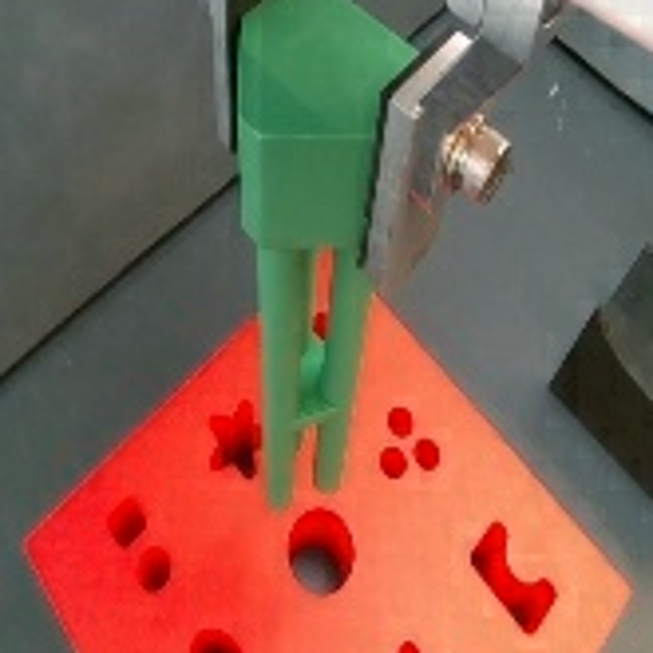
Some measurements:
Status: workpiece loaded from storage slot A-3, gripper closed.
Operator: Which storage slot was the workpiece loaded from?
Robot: The workpiece was loaded from storage slot A-3.
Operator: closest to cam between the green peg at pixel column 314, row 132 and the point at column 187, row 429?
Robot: the green peg at pixel column 314, row 132
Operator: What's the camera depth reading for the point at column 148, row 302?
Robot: ~44.2 cm
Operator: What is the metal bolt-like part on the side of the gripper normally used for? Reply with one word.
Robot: Fastening
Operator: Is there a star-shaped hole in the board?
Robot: Yes, there is.
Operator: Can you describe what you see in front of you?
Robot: A green piece with long, thin prongs is held in a metal gripper above a red-orange board. The board has holes of various shapes cut into it, including a star and a large round one. The surface underneath is dark grey, with dark objects around the edges.
